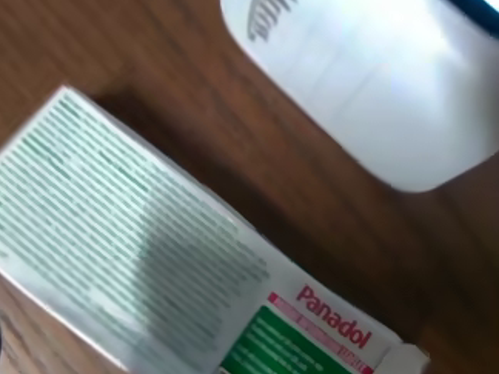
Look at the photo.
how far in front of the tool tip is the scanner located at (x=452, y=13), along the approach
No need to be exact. Approximately 4 cm.
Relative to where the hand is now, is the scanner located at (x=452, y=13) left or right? Looks like right.
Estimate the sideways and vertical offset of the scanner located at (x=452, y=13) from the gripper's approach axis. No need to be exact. Move 5 cm right and 5 cm up.
